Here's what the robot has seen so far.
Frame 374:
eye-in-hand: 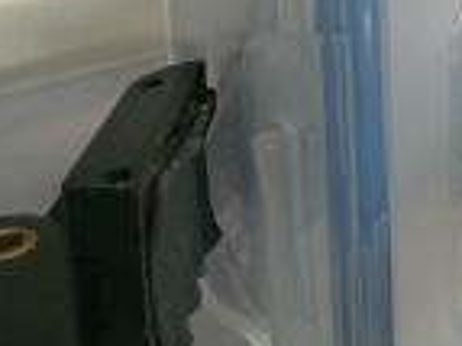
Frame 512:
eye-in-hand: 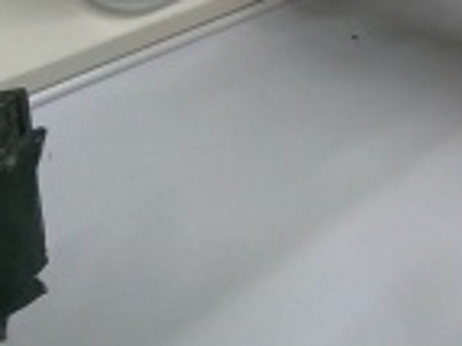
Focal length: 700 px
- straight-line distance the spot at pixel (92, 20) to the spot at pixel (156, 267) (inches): 3
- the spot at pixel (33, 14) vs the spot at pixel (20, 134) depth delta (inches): 5
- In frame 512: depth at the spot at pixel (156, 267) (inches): 7
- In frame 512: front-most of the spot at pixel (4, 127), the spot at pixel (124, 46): spot at pixel (4, 127)
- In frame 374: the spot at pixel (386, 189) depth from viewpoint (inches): 3
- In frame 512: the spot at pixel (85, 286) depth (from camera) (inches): 7
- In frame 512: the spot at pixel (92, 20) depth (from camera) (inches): 9
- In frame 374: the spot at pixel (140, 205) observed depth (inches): 3
